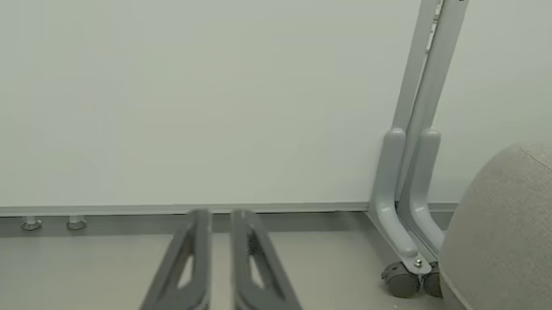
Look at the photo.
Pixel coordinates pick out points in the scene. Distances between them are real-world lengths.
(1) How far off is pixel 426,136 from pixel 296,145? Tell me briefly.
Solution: Around 24.0 cm, point to point.
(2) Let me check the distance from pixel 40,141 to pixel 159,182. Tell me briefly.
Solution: Roughly 21.8 cm.
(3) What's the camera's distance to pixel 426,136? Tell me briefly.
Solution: Approximately 95.6 cm.
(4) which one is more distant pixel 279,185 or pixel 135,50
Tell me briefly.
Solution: Pixel 279,185 is further away.
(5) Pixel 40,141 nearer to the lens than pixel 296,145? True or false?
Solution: True.
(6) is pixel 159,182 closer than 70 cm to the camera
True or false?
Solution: False.
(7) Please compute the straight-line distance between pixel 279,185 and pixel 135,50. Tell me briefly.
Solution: Close to 36.0 cm.
